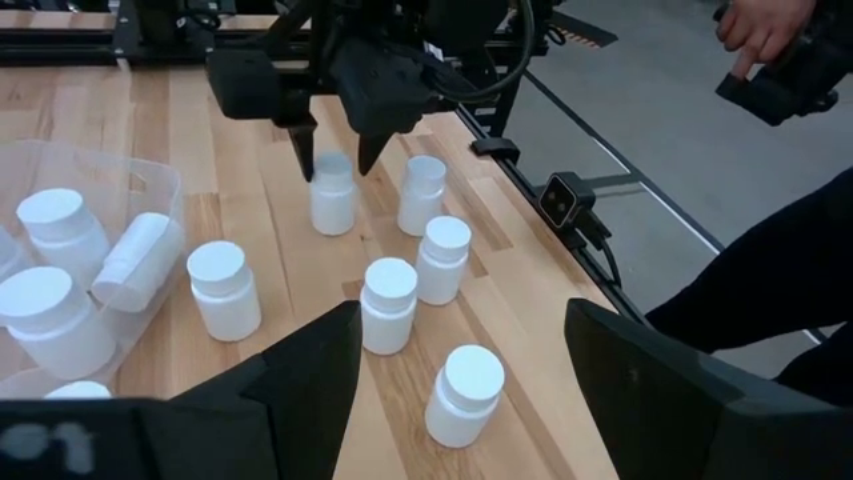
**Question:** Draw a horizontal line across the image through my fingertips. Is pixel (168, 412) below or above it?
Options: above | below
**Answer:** below

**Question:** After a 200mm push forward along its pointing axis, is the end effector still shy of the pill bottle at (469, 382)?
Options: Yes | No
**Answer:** No

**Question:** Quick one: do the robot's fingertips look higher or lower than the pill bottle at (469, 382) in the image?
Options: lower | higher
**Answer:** higher

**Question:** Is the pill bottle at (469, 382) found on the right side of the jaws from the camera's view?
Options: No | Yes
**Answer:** Yes

